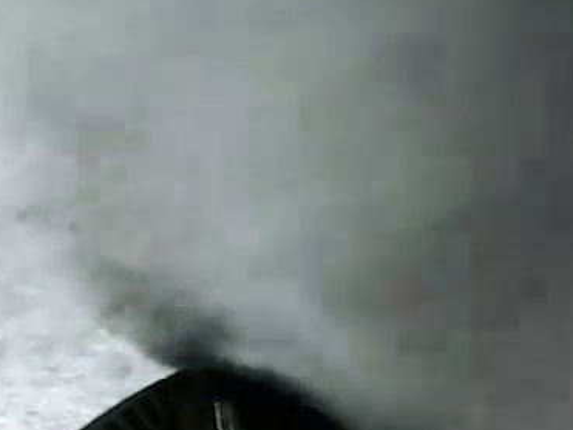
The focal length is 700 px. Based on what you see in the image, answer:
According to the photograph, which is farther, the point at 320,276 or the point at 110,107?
the point at 320,276

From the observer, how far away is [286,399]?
0.391 ft

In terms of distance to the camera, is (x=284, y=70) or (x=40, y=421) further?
(x=40, y=421)

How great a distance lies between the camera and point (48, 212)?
0.289ft

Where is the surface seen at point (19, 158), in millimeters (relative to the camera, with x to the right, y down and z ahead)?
(-30, -6, 79)

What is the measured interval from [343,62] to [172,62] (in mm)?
17

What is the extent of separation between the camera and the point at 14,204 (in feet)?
0.28

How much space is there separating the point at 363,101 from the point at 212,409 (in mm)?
67

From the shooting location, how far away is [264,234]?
0.306 feet

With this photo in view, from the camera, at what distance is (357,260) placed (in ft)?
0.32

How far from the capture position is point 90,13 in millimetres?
64

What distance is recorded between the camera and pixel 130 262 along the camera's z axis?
9.8cm

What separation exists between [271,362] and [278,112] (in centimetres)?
5.5

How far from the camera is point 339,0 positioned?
0.06 m

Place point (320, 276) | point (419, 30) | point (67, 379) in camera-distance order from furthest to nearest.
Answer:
point (67, 379)
point (320, 276)
point (419, 30)

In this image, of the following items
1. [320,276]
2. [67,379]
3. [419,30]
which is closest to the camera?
[419,30]

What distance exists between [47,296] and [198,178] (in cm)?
3.8

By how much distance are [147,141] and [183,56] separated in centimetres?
1.3

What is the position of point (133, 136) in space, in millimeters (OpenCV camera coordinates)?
(-17, -9, 77)

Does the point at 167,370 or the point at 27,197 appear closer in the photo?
the point at 27,197

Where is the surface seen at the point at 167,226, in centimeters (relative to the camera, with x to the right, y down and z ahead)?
(-1.6, 0.2, 9.1)

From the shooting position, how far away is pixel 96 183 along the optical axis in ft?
0.28
